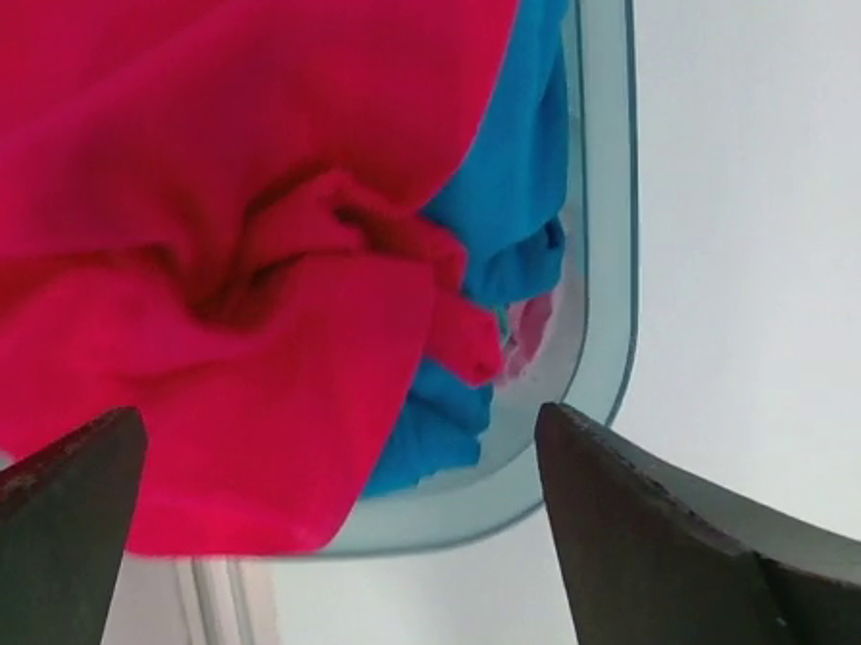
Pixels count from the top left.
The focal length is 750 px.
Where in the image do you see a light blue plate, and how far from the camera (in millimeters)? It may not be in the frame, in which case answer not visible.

not visible

